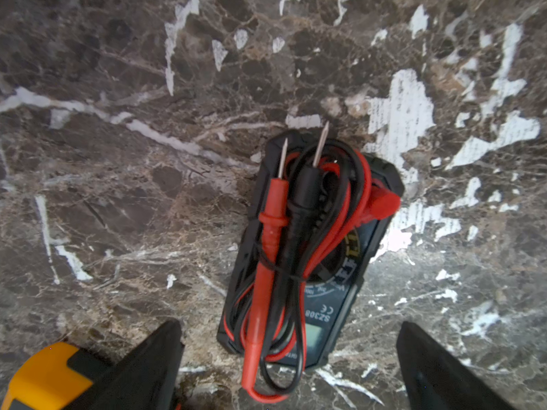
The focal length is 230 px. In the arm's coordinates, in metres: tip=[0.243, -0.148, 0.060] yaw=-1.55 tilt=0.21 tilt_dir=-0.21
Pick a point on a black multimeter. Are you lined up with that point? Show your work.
Black multimeter: at (335, 279)
Spot straight below the gripper: (288, 323)
Error right in the picture: about 0.024 m
Error up in the picture: about 0.010 m
Picture right, in the arm's axes = (cos(yaw), sin(yaw)) = (cos(-1.55), sin(-1.55)) = (0.021, -1.000)
Picture up, in the arm's axes = (-sin(yaw), cos(yaw)) = (1.000, 0.021)
Move = error right * picture right + error up * picture up = 0.024 * (0.021, -1.000) + 0.010 * (1.000, 0.021) = (0.011, -0.024) m
Goal = tip + move = (0.243, -0.148) + (0.011, -0.024) = (0.254, -0.172) m
Distance to move = sqrt(0.011^2 + (-0.024)^2) = 0.026 m
Lined up (within 0.02 m)? 0.026 >= 0.02, so no
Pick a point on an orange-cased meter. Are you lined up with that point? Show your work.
Orange-cased meter: at (60, 372)
Spot straight below the gripper: (288, 323)
Error right in the picture: about -0.141 m
Error up in the picture: about -0.059 m
Picture right, in the arm's axes = (cos(yaw), sin(yaw)) = (cos(-1.55), sin(-1.55)) = (0.021, -1.000)
Picture up, in the arm's axes = (-sin(yaw), cos(yaw)) = (1.000, 0.021)
Move = error right * picture right + error up * picture up = -0.141 * (0.021, -1.000) + (-0.059) * (1.000, 0.021) = (-0.062, 0.140) m
Goal = tip + move = (0.243, -0.148) + (-0.062, 0.140) = (0.181, -0.008) m
Distance to move = sqrt((-0.062)^2 + 0.140^2) = 0.153 m
Lined up (within 0.02 m)? 0.153 >= 0.02, so no
